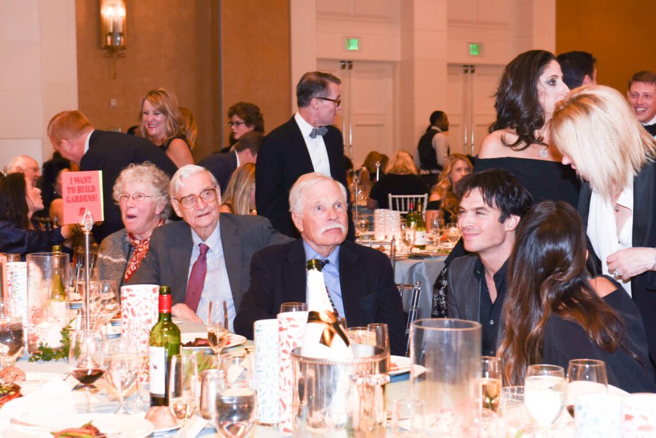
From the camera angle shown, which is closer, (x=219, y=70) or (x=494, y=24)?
(x=219, y=70)

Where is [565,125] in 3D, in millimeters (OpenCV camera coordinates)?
(839, -332, 2826)

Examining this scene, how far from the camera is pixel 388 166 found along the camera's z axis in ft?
25.4

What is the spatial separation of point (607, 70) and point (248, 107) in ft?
27.1

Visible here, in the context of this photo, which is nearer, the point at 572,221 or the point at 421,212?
the point at 572,221

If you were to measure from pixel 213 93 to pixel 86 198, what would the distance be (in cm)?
762

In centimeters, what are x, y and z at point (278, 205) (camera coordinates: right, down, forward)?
(-30, -8, 482)

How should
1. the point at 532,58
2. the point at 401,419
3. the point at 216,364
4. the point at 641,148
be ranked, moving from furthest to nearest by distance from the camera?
the point at 532,58, the point at 641,148, the point at 216,364, the point at 401,419

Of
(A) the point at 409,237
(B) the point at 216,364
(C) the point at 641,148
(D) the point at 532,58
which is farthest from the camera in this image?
(A) the point at 409,237

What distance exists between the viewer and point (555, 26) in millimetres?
12141

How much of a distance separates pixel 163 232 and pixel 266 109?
630cm

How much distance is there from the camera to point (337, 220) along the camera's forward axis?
3131 millimetres

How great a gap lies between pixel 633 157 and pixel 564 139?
0.26m

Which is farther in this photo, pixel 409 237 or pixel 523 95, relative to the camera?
pixel 409 237

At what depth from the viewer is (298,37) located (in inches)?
397

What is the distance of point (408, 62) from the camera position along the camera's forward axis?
11305 millimetres

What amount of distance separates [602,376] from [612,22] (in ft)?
42.8

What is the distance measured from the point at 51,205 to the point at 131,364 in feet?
16.2

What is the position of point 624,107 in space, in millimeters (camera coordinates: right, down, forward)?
(1052, -394, 2832)

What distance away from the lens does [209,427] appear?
1.82 meters

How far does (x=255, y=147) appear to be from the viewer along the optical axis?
591cm

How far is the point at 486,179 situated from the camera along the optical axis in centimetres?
308

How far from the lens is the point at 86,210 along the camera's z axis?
2.65m
